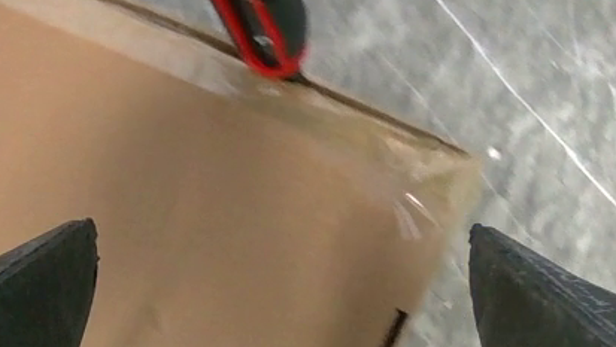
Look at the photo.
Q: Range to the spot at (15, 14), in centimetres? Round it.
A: About 35 cm
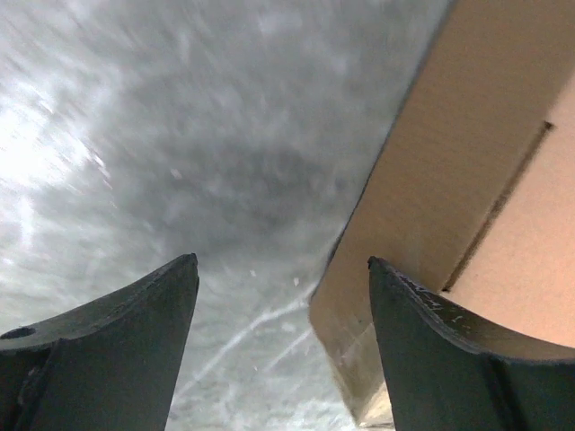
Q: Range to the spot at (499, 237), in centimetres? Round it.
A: About 13 cm
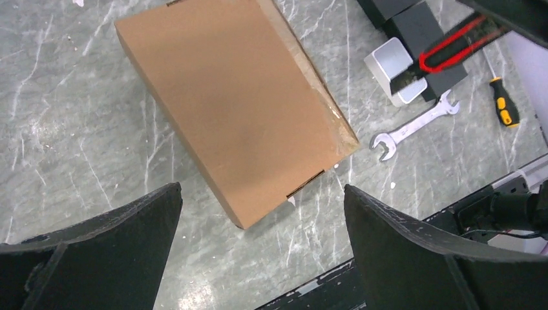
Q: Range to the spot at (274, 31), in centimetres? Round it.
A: About 35 cm
